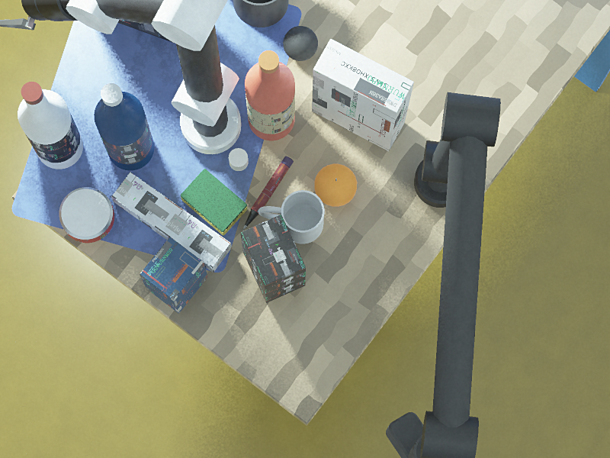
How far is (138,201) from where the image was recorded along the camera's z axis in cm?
267.6

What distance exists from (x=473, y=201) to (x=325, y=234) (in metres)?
0.565

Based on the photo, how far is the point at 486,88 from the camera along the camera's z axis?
2.760 m

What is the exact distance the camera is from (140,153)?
265.4 centimetres

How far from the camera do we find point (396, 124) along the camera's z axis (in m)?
2.611

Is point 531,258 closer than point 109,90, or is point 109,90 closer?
point 109,90

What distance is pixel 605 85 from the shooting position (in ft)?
12.176

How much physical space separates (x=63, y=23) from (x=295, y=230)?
131.0 cm

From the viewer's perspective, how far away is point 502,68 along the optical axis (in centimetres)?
276.8

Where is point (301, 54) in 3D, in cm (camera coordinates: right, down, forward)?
(-0.6, -28.0, 272.4)

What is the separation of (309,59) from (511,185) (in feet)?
3.316

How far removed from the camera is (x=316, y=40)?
2.732 m

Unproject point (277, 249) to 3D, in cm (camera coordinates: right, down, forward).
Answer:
(-4.1, 3.0, 254.4)

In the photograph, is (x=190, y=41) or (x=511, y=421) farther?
(x=511, y=421)

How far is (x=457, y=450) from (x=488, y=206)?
4.923 feet

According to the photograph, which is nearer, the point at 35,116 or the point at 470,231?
the point at 470,231

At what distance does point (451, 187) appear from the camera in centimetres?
218.0

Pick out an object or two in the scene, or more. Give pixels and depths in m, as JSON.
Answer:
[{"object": "cap", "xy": [238, 159], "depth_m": 2.703}]
